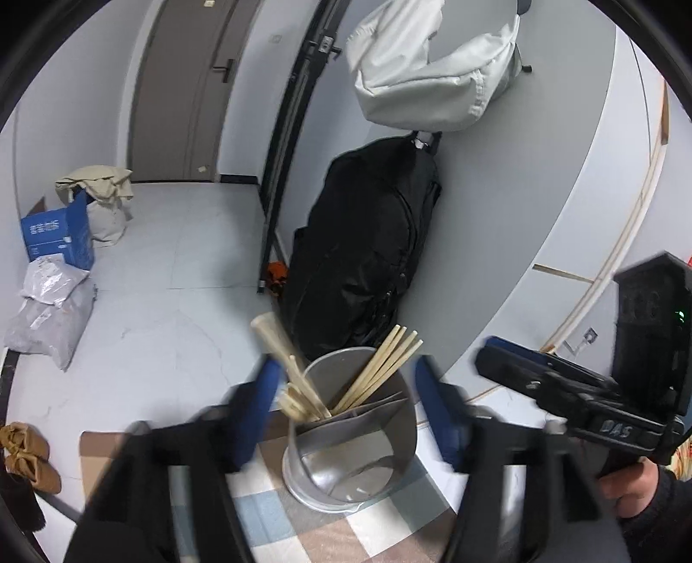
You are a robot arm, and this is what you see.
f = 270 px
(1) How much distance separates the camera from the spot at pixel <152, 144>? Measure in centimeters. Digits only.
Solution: 141.9
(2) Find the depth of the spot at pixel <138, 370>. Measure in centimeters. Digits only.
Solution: 61.5
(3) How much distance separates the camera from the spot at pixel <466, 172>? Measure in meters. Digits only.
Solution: 0.356
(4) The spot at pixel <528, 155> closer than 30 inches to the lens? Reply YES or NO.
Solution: YES
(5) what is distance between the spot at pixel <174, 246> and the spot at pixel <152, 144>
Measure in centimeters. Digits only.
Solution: 119.2
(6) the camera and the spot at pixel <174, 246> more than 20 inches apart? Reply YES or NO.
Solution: YES
